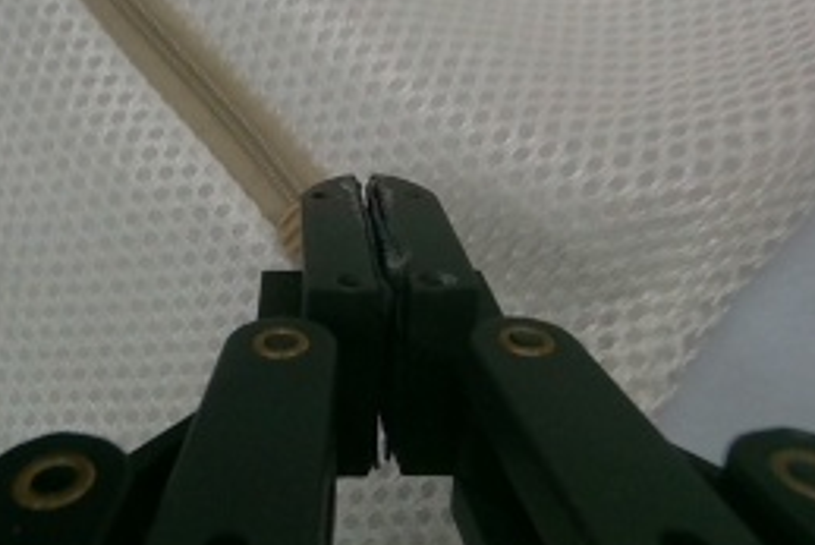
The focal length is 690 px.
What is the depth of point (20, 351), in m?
0.11
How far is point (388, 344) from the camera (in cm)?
7.7
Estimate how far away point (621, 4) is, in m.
0.14
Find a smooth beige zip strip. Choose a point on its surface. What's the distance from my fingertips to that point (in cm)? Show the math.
Where the fingertips would meet: at (377, 253), depth ≈ 11.2 cm
Smooth beige zip strip: at (272, 165), depth ≈ 11.1 cm
Ahead = object depth − fingertip depth = 11.1 − 11.2 = -0.1 cm
Right of the fingertips ≈ -1.7 cm
Down from the fingertips ≈ -1.4 cm
Distance = √(ahead² + right² + down²) = √((-0.1)² + (-1.7)² + (-1.4)²) = 2.2 cm
